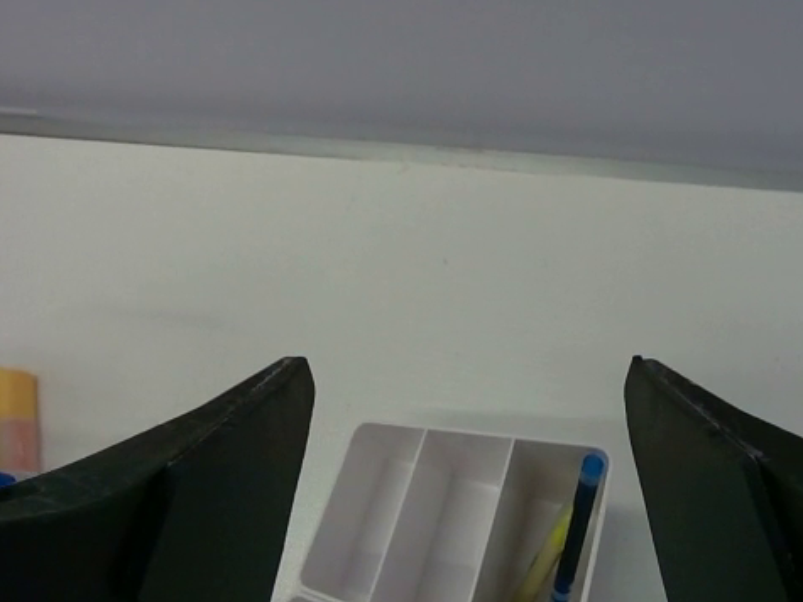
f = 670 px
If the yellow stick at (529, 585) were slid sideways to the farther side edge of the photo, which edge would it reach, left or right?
Left
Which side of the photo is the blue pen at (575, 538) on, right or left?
Right
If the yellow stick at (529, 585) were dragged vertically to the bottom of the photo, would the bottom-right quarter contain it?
Yes
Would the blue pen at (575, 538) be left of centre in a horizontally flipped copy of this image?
Yes
